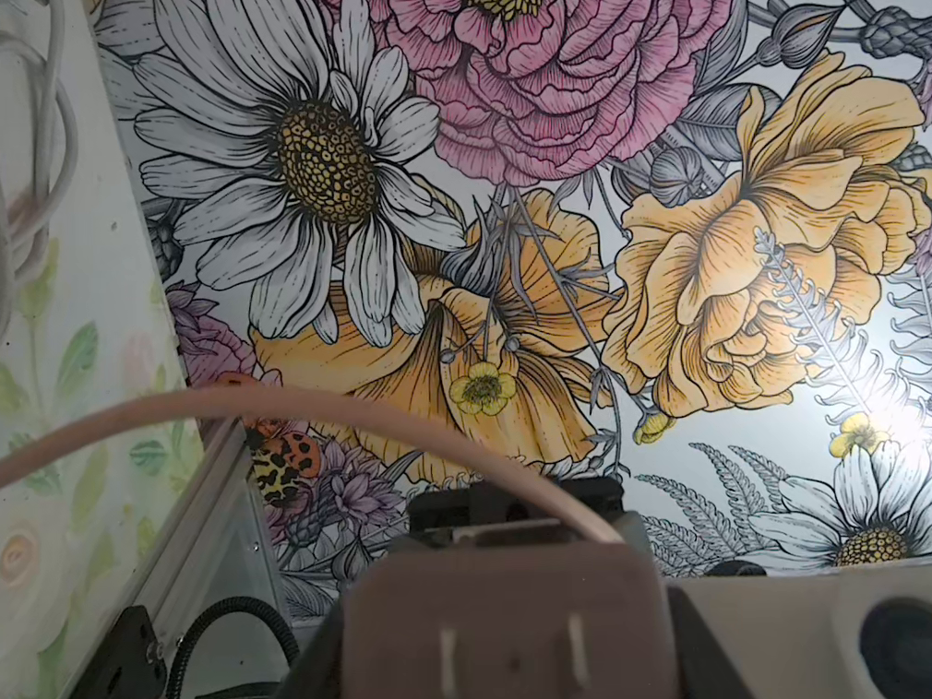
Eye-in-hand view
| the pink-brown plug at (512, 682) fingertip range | 2.2 cm |
